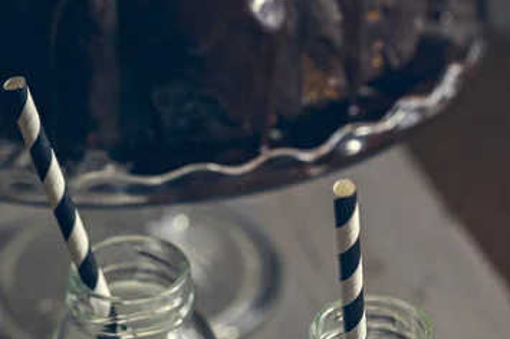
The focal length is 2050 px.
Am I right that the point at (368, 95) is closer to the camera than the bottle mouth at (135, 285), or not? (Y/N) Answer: N
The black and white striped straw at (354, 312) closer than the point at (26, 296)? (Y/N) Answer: Y
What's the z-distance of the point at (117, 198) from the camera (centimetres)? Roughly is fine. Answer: The depth is 67 cm.
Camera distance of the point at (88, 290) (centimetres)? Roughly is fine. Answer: Depth: 59 cm.
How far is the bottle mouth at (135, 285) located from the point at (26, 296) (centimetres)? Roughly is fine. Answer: Approximately 20 cm.
